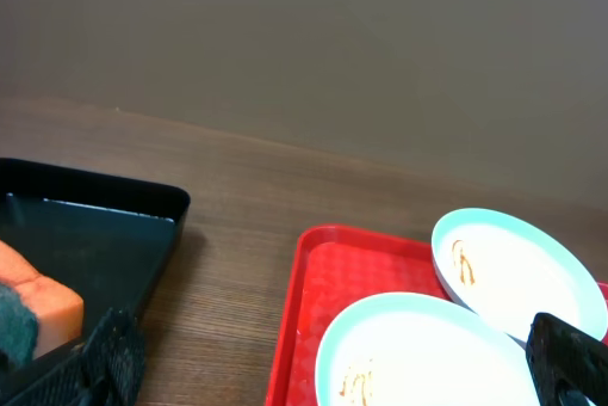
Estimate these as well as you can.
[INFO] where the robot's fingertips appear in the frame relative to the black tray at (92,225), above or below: below
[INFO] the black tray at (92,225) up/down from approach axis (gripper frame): down by 10.2 cm
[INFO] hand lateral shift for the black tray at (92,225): left by 21.8 cm
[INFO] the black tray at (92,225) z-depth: 34.5 cm
